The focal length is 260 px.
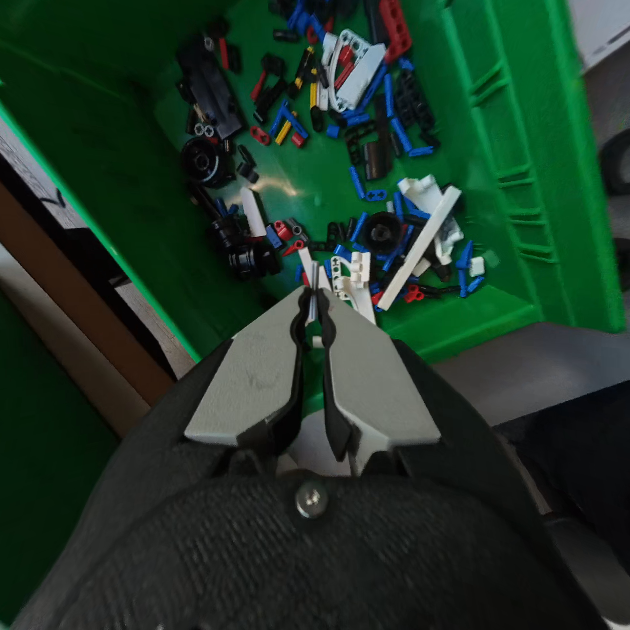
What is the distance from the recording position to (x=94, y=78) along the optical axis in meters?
0.168

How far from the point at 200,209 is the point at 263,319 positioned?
164mm

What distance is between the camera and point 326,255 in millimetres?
229

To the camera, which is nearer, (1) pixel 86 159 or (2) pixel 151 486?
(2) pixel 151 486

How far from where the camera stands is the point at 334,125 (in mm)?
192

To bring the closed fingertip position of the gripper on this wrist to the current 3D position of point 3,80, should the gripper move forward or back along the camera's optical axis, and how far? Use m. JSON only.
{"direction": "back", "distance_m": 0.029}

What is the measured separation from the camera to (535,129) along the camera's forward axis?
4.66 inches

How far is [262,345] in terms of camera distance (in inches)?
3.63

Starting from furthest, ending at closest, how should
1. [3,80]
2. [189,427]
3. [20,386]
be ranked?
1. [20,386]
2. [3,80]
3. [189,427]

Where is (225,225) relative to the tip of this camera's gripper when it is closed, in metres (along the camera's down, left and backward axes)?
(-0.053, 0.068, -0.049)

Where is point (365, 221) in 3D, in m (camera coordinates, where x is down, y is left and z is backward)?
(-0.075, -0.040, -0.211)

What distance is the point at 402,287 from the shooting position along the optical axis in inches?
8.94

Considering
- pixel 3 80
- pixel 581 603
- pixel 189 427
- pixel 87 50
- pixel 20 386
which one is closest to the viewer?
pixel 581 603

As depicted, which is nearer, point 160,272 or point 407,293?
point 160,272

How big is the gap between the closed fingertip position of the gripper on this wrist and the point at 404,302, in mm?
117

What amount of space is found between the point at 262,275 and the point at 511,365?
0.249 metres

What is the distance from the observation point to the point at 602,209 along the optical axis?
11.3cm

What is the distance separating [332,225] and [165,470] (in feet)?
0.649

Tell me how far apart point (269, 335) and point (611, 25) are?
254 millimetres

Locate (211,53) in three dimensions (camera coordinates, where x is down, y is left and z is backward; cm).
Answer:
(-18.0, 7.1, -18.2)

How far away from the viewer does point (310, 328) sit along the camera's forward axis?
0.253m

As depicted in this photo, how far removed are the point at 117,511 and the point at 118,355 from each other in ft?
0.636

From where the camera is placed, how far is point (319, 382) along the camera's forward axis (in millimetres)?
242

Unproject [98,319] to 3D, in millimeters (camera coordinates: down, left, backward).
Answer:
(4, 168, -206)

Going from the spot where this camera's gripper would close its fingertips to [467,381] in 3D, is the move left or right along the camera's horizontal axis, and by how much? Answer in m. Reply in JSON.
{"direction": "right", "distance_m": 0.153}

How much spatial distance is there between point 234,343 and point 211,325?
95 millimetres

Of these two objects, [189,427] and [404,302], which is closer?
[189,427]
